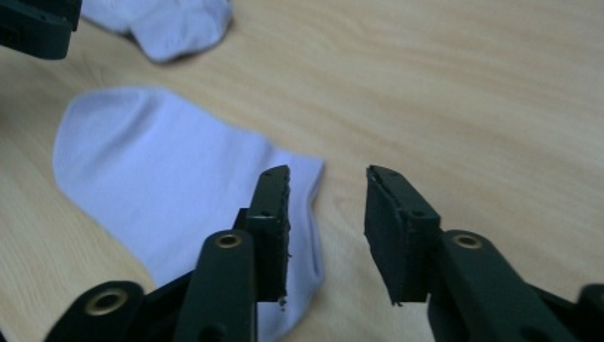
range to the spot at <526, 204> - 13.6cm
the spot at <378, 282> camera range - 12.6cm
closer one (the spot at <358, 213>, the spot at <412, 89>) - the spot at <358, 213>
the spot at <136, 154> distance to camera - 17.3cm
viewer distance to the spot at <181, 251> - 14.0cm
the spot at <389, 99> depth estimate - 17.6cm
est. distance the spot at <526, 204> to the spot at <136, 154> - 19.7cm
